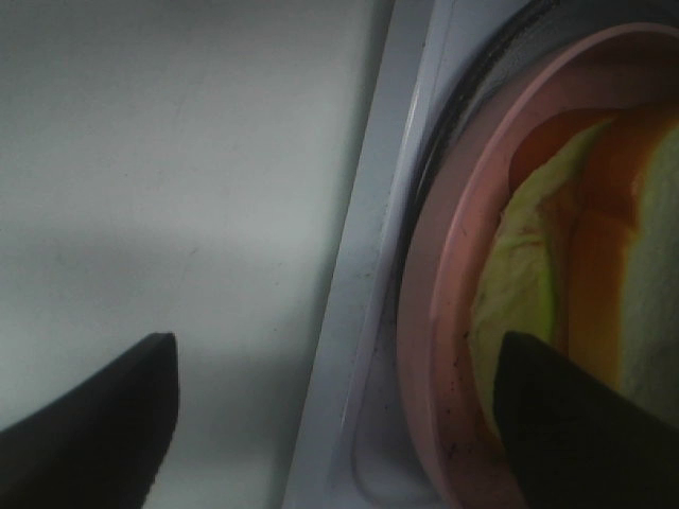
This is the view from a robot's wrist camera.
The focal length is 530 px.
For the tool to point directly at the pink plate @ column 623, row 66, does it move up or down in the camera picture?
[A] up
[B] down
[A]
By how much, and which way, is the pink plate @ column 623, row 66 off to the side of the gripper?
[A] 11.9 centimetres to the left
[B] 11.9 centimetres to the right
[B]
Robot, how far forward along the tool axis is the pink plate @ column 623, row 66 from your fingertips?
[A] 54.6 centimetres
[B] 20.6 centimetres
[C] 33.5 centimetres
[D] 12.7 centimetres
[D]
